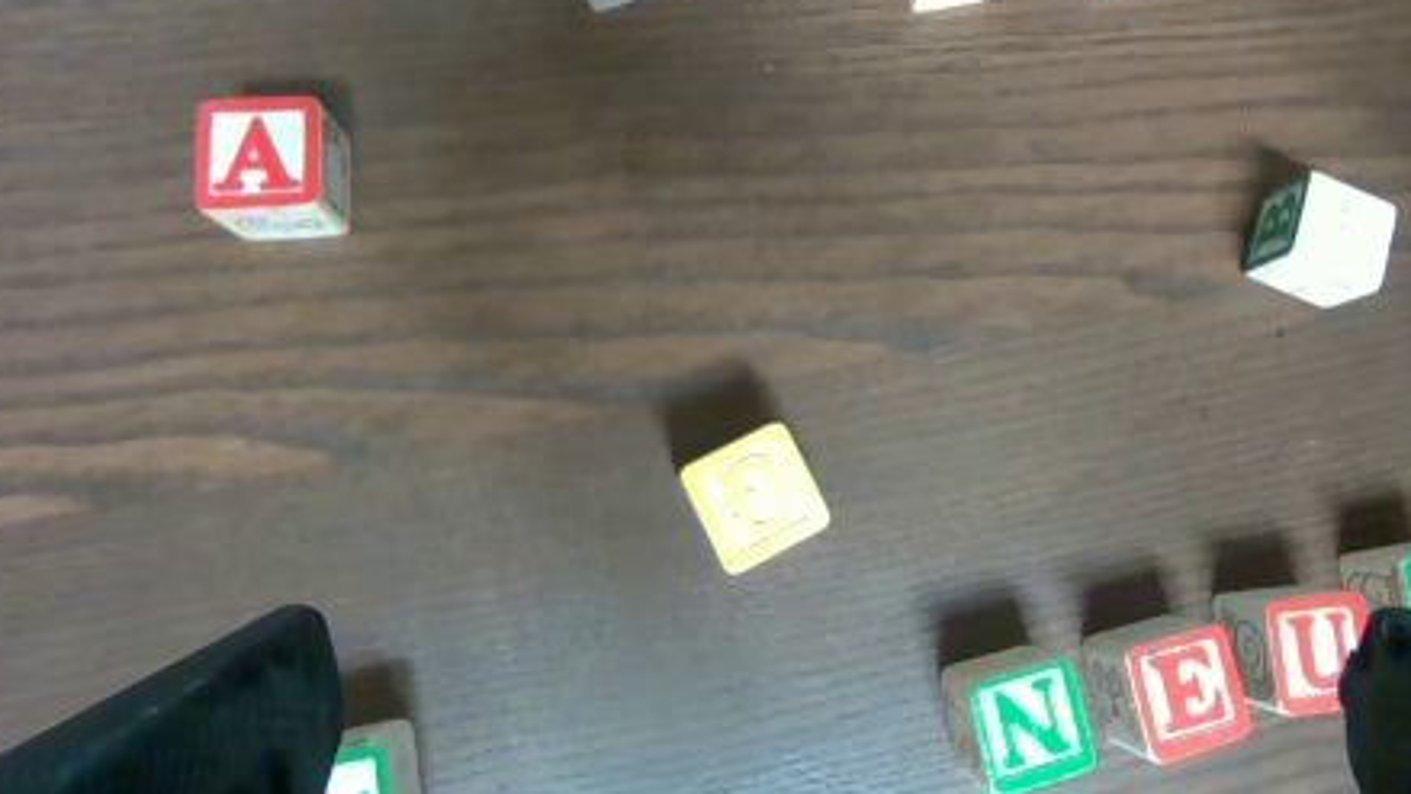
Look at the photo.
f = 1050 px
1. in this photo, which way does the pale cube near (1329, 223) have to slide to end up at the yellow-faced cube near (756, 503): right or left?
left
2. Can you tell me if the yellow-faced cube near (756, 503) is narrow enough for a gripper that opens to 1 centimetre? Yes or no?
no
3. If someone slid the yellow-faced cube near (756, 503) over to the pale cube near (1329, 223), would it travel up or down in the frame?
up
